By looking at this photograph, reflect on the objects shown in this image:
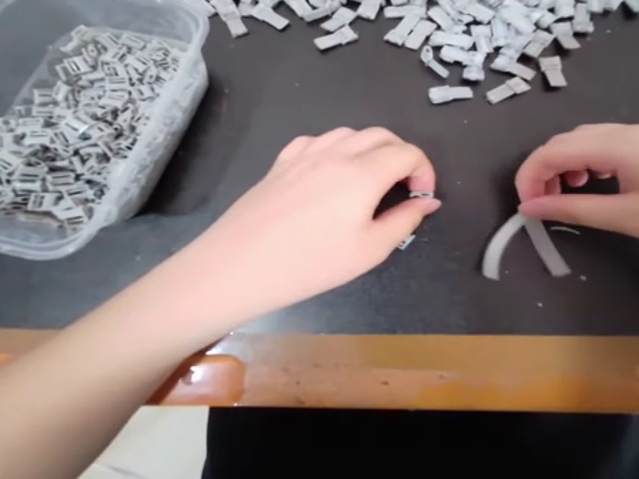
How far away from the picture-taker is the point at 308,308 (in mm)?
258

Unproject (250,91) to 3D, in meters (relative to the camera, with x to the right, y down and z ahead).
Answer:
(-0.044, -0.120, 0.253)

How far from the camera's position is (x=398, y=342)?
0.822 ft

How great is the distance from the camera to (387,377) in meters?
0.252

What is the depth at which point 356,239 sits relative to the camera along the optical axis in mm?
183

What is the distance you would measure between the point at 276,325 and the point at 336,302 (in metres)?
0.035

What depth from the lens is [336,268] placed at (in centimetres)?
18.5

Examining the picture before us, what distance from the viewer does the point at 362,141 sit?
200mm

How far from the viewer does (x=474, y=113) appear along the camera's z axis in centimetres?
23.7

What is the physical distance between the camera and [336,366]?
256 mm

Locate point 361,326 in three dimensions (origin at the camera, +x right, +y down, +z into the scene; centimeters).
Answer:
(2.4, 5.9, 25.9)

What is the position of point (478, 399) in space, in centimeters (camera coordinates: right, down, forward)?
(8.1, 10.3, 24.6)

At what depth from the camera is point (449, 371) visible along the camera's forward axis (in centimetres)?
24.8
